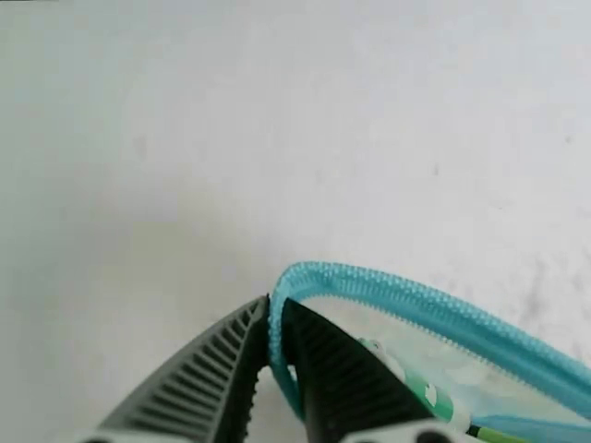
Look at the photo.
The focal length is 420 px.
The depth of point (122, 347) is 11 inches.
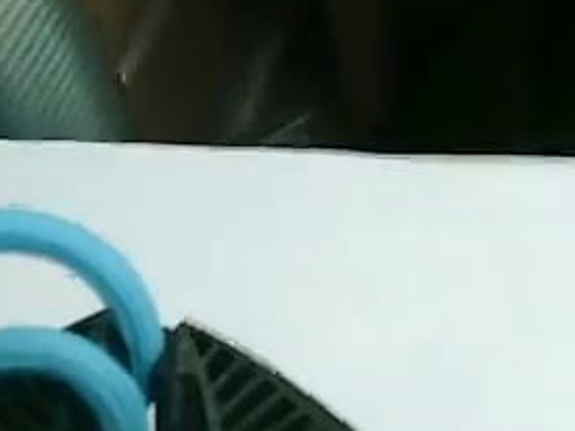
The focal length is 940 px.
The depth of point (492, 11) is 46 inches.
